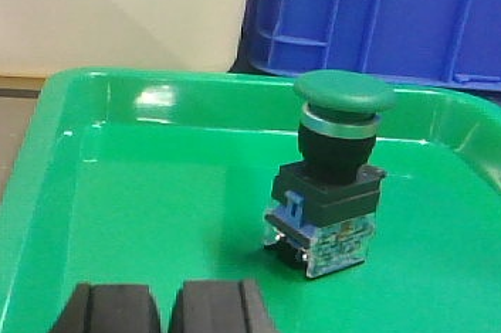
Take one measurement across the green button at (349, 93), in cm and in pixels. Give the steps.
Real size ≈ 3.6 cm
Edges: (294, 87), (395, 99)
Apparent size = sqrt((395 - 294)^2 + (99 - 87)^2) = 102 px
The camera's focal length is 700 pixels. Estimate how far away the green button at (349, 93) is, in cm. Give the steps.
Depth = focal length * real size / apparent size = 700 * 3.6 / 102 = 24.7 cm
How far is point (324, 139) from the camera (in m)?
0.260
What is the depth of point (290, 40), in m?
0.496
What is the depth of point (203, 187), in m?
0.346
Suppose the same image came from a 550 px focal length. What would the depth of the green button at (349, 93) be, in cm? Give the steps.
Depth = focal length * real size / apparent size = 550 * 3.6 / 102 = 19.4 cm
